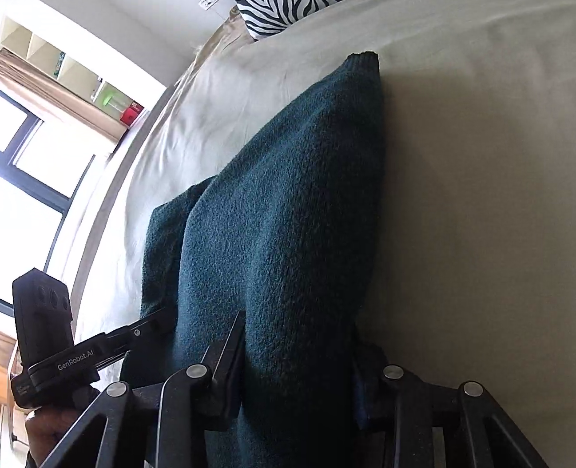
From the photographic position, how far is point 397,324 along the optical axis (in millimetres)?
113

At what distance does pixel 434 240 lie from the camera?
118 mm

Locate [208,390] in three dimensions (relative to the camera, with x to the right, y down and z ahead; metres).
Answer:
(-0.025, 0.048, 0.073)

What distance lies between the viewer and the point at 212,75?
0.57 m

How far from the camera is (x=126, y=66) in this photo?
4.703 feet

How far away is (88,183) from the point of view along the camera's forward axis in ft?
6.32

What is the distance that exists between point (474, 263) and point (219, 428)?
0.389 ft

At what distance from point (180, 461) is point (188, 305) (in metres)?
0.13

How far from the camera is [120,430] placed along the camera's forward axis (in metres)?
0.05

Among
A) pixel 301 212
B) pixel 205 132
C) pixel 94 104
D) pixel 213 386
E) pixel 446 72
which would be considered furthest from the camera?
pixel 94 104

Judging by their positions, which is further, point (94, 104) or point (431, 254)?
point (94, 104)

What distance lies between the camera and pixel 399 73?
185mm

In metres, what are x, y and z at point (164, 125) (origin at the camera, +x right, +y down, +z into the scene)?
(-0.314, -0.281, 0.619)

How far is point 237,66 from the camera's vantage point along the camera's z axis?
46.9 cm

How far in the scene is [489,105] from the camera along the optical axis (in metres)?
0.12

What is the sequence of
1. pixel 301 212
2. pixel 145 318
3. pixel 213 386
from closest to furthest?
pixel 213 386, pixel 301 212, pixel 145 318

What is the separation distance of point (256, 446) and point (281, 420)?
0.058ft

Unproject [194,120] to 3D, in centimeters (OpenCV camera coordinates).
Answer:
(-17.0, -20.9, 45.5)

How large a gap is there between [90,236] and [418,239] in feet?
4.75

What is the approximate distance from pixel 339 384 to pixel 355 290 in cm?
3.5

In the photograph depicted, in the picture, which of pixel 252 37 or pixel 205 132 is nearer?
pixel 205 132

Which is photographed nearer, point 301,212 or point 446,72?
point 301,212

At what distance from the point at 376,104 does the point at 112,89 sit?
8.038ft
